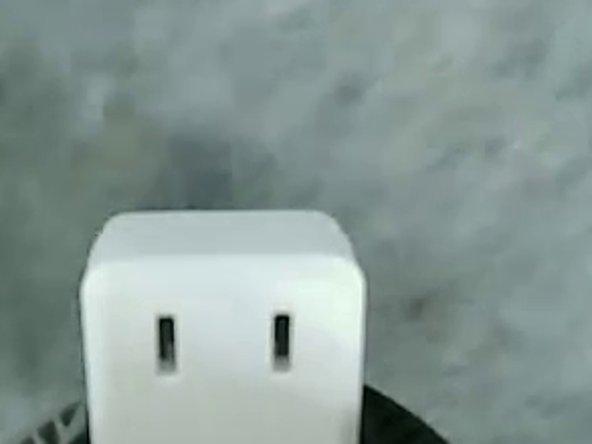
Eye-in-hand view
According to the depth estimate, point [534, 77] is 12.2 centimeters from the camera.
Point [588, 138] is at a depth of 12.6 centimeters.
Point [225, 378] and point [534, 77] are 5.7 centimeters apart.
